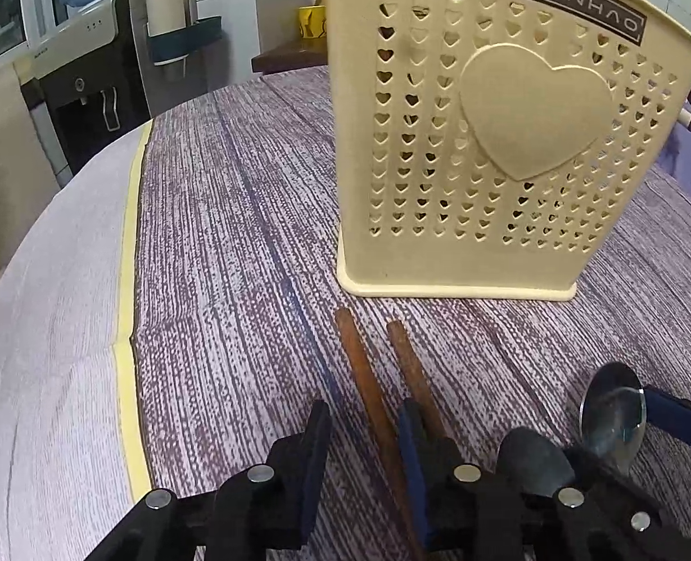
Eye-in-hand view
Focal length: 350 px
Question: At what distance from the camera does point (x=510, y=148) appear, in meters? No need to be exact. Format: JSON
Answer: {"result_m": 0.10}

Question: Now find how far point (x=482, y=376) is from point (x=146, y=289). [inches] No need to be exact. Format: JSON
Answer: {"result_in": 7}

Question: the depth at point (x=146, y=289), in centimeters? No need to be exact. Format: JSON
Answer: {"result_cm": 17}

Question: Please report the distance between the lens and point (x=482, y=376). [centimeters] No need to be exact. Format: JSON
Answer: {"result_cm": 13}

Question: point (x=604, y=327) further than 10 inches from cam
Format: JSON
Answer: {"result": false}

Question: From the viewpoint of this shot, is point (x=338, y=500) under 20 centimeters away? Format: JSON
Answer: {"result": true}

